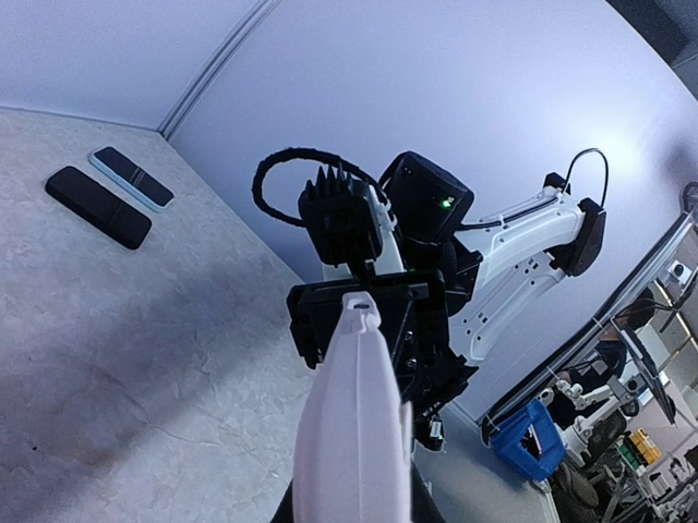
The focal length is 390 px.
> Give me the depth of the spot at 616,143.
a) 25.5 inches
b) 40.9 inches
a) 25.5 inches
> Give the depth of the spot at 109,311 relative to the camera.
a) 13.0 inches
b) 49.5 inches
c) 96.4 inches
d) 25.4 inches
a) 13.0 inches
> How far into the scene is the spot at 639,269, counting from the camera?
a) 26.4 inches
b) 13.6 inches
a) 26.4 inches
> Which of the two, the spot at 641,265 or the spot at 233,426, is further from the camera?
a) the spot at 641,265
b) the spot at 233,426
a) the spot at 641,265
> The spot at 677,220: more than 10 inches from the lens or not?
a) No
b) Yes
b) Yes
